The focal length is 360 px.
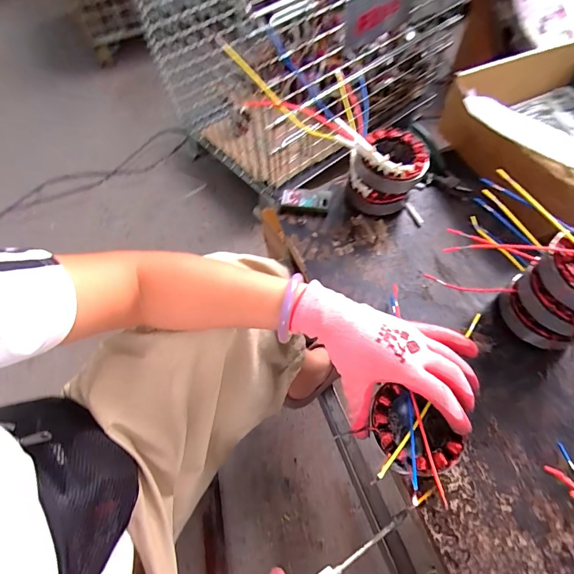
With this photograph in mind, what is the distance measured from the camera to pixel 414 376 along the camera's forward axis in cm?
31.1

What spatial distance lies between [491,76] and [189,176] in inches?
43.66

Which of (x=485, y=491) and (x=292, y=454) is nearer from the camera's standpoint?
(x=485, y=491)

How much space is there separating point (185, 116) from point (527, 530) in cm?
155.9

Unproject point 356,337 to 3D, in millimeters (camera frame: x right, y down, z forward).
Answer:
(62, 45, 321)

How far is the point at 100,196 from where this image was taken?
140.1cm

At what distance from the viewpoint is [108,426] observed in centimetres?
38.2

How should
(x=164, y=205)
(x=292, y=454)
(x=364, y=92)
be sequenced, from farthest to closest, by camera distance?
(x=164, y=205), (x=364, y=92), (x=292, y=454)

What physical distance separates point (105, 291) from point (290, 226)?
254mm

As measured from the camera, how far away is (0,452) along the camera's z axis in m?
0.28

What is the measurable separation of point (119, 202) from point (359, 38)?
1.03 m

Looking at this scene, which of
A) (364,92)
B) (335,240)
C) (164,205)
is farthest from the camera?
(164,205)

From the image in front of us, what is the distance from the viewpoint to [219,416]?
1.553 feet

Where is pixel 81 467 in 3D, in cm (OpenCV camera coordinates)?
(-19.2, 16.8, 33.7)

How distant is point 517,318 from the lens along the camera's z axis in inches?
15.52

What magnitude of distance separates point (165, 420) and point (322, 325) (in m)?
0.22

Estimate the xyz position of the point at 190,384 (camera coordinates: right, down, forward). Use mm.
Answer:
(-106, 106, 395)

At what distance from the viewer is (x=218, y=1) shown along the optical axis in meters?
1.08

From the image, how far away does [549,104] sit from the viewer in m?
0.56

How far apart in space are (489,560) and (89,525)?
351 millimetres

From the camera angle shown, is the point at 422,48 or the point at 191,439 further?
the point at 422,48

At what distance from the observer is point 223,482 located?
2.790 ft

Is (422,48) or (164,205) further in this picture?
(164,205)
